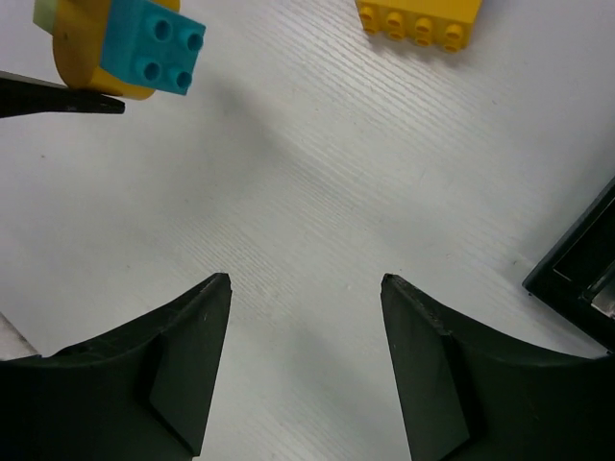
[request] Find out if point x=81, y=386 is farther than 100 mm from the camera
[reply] no
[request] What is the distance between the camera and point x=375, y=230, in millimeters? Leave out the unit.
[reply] 232
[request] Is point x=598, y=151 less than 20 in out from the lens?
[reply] yes
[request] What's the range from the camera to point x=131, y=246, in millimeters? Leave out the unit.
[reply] 286
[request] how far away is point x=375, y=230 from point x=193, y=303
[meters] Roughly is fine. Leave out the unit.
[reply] 0.15
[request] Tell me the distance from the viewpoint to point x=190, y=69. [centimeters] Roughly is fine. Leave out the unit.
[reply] 16
